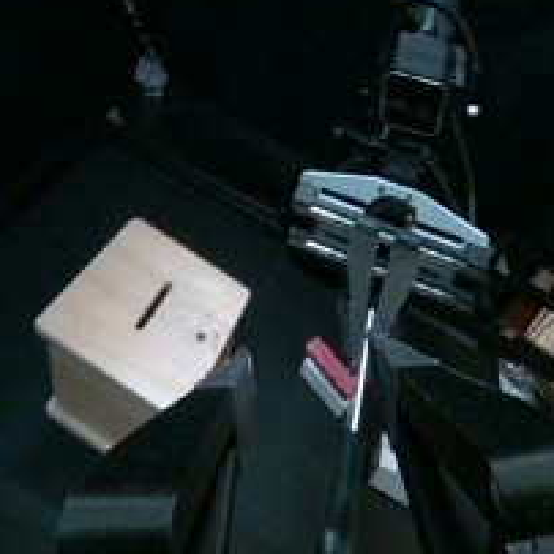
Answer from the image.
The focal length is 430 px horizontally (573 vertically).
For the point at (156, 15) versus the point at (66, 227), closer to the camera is the point at (66, 227).
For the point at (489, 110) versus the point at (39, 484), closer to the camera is the point at (39, 484).
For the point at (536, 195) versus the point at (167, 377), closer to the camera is the point at (167, 377).
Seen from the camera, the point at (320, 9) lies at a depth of 74.8cm.
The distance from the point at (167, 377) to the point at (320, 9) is 58.0cm.
